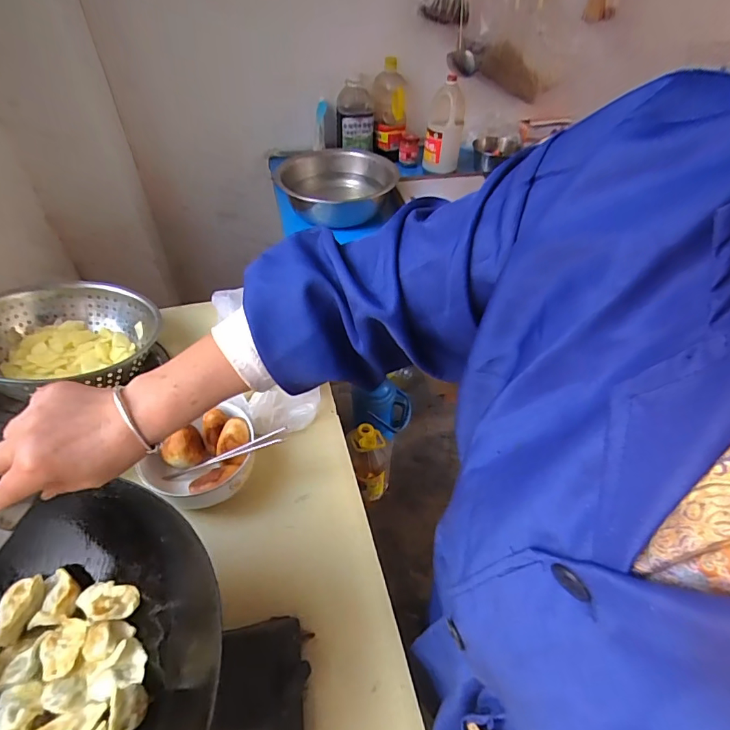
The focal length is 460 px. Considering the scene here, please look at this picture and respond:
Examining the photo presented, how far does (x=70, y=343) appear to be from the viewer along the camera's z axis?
887mm

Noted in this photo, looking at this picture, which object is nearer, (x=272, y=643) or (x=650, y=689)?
(x=650, y=689)

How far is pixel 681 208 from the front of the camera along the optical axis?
0.20 metres

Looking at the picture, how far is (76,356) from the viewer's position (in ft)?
2.82

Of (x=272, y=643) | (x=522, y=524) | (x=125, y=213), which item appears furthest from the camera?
(x=125, y=213)

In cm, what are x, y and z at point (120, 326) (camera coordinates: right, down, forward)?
(-50.4, -7.8, 94.0)

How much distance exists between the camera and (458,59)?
4.792ft

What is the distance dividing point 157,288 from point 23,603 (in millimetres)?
1304

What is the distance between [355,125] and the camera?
4.809 feet

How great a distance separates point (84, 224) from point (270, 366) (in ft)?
4.48

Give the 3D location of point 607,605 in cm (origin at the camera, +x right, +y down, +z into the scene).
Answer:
(10.7, 10.6, 20.1)

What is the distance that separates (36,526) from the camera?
52.5 centimetres

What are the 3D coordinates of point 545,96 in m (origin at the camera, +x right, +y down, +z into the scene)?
(0.640, -0.954, 1.621)

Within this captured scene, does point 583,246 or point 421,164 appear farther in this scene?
point 421,164

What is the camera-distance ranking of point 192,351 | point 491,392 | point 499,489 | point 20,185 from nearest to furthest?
point 499,489 → point 491,392 → point 192,351 → point 20,185

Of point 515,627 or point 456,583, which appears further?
point 456,583

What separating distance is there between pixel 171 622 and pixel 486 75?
68.02 inches

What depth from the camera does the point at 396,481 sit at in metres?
1.56

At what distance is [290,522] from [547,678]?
1.702 feet

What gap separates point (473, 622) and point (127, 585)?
41.7cm

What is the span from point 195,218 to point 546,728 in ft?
5.74

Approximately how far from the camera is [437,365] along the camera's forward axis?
0.42 meters

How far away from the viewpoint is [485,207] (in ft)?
0.99
